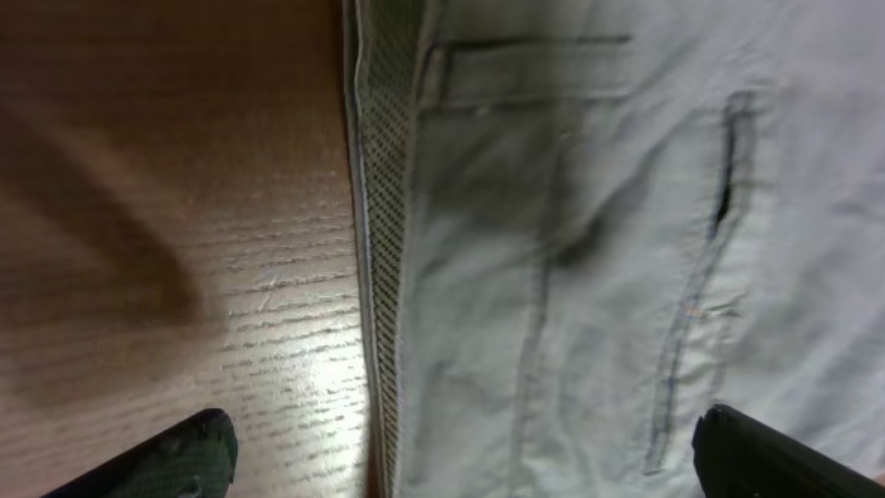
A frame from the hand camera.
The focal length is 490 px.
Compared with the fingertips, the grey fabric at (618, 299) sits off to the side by 5 cm right.
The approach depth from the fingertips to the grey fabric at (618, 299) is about 6 cm.
